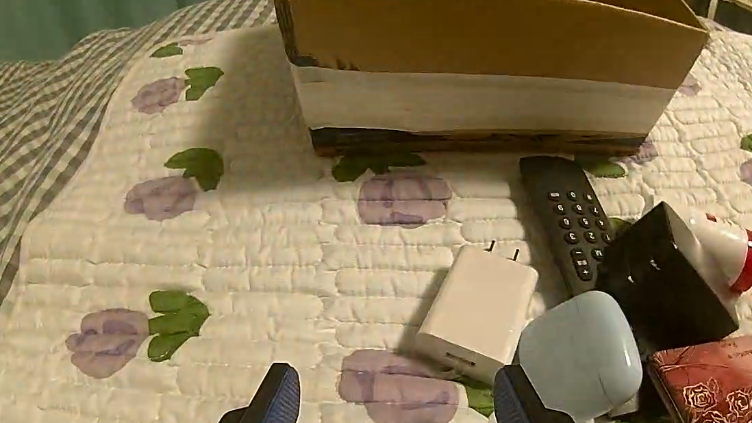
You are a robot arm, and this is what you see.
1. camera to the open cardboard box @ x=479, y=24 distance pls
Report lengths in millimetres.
155 millimetres
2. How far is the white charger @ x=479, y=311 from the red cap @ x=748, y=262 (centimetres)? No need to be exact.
16 centimetres
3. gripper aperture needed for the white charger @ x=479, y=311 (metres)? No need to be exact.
0.04 metres
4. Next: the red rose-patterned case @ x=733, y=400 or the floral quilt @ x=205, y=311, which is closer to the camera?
The red rose-patterned case
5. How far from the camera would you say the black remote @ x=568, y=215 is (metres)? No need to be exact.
0.20 metres
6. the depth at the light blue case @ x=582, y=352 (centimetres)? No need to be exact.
14 centimetres
